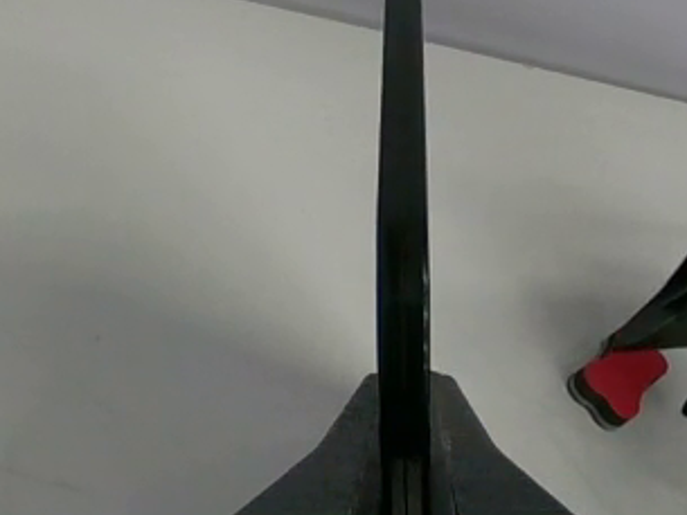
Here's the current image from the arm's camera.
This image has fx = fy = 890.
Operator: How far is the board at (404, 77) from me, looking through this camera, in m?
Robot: Around 0.119 m.
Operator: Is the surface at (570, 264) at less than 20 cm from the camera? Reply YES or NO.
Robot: NO.
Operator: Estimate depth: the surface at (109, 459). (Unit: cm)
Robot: The depth is 35.6 cm.
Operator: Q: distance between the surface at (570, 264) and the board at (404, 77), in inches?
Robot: I get 18.3 in.
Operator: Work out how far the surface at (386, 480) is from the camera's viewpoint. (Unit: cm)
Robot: Maybe 10.1 cm.
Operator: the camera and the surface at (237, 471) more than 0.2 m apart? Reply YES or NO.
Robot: YES.
